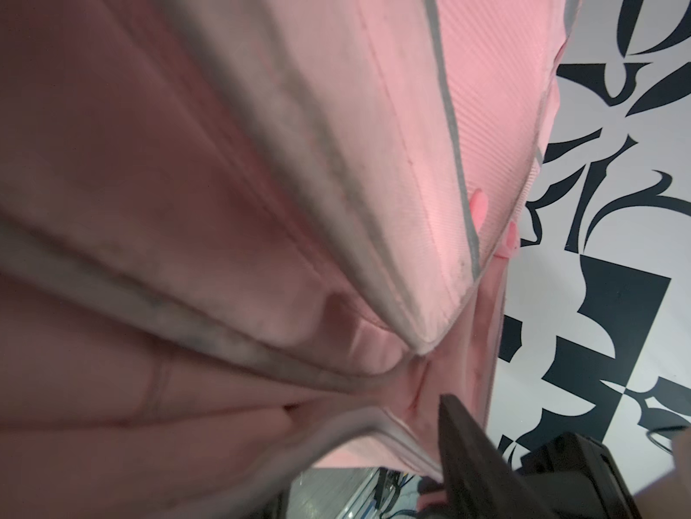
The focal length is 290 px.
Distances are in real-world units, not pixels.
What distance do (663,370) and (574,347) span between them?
0.13 meters

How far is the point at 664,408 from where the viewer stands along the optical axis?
504 mm

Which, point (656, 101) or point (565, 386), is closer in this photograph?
point (656, 101)

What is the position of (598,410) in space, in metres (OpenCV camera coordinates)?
(0.509, 0.282, 0.562)

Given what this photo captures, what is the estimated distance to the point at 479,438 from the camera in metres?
0.07

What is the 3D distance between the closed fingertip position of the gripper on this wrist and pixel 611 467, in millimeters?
147

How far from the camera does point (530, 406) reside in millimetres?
627

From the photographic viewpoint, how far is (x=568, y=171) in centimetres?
53.9

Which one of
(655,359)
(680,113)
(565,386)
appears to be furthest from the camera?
(565,386)

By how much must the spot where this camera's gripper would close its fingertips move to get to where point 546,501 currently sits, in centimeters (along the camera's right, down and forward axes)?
(8.2, 5.0, 2.8)

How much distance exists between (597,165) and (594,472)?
58.3 centimetres

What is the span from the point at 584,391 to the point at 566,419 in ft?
0.24

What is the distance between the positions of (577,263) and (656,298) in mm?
129

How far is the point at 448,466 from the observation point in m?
0.08

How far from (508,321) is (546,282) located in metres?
0.11

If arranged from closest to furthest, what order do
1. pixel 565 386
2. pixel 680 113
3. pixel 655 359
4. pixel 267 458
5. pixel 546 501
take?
pixel 267 458 < pixel 546 501 < pixel 680 113 < pixel 655 359 < pixel 565 386

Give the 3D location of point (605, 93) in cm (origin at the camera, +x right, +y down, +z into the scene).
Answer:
(48.0, -28.5, 49.6)

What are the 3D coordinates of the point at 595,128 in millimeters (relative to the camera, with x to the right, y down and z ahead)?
(470, -230, 509)

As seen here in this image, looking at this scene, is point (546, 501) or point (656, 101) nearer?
point (546, 501)

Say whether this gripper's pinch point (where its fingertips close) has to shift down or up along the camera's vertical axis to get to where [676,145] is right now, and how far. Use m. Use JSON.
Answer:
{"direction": "up", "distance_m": 0.227}

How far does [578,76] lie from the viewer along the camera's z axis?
51.4 centimetres

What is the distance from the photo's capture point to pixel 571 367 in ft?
1.89

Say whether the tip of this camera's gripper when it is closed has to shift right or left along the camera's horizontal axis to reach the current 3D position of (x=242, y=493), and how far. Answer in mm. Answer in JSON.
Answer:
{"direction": "left", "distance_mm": 26}

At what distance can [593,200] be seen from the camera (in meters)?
0.52

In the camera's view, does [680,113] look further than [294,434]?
Yes

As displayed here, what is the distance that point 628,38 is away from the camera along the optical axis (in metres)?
0.47

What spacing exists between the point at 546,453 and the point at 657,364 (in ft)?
1.91
